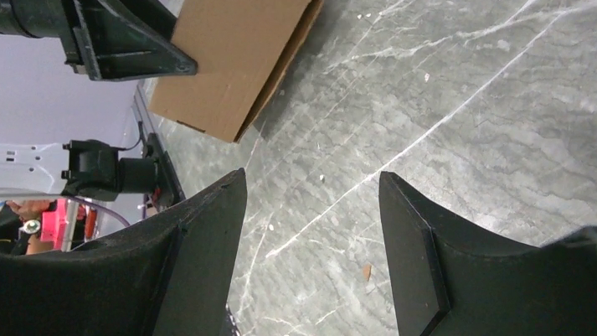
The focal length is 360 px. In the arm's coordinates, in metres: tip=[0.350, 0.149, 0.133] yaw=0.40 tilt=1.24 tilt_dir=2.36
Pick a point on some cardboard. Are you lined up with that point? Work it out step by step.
Cardboard: at (253, 5)
Going straight down, the gripper lands at: (462, 188)
Offset right in the image ≈ -0.134 m
Offset up in the image ≈ 0.155 m
Image right, in the arm's axes = (cos(yaw), sin(yaw)) = (cos(0.40), sin(0.40)) = (0.921, 0.389)
Image up, in the arm's axes = (-sin(yaw), cos(yaw)) = (-0.389, 0.921)
Move = offset right × image right + offset up × image up = -0.134 × (0.921, 0.389) + 0.155 × (-0.389, 0.921) = (-0.184, 0.091) m
Goal = tip + move = (0.350, 0.149) + (-0.184, 0.091) = (0.166, 0.240) m
Distance to move = √((-0.184)² + 0.091²) = 0.205 m
Lined up (within 0.02 m)? 0.205 ≥ 0.02, so no
